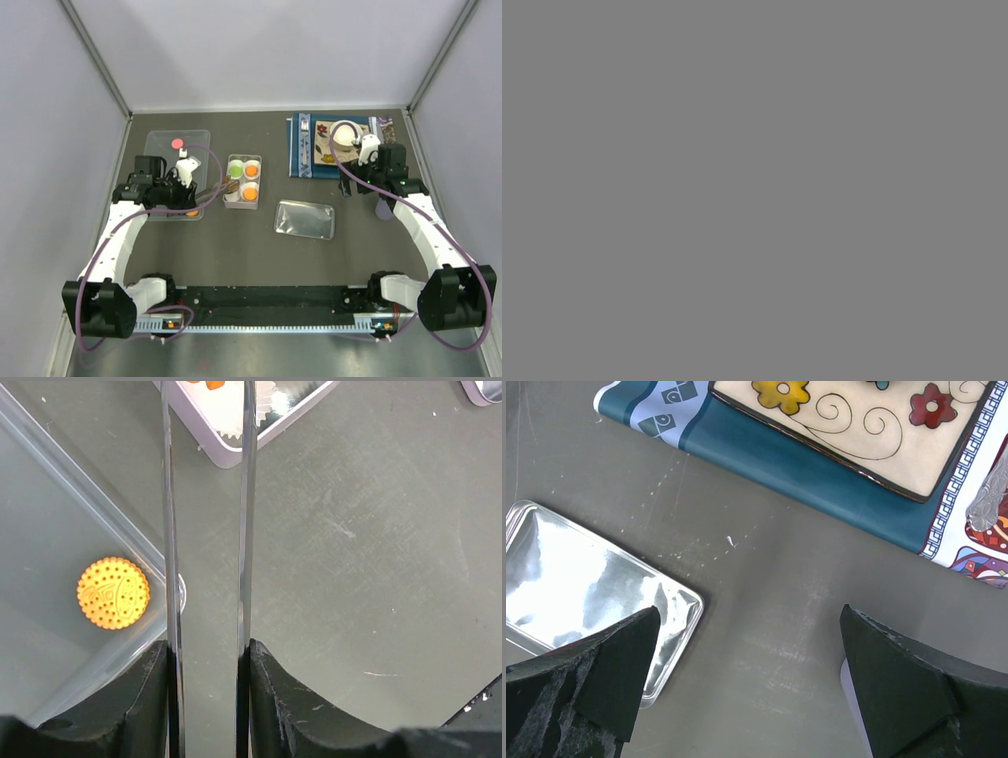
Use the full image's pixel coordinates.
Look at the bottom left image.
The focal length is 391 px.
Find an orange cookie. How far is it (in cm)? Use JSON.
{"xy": [113, 592], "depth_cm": 26.2}
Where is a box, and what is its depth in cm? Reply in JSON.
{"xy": [226, 453], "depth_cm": 22.9}
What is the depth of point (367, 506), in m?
0.28
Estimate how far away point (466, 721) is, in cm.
30.8
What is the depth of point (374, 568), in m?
0.29
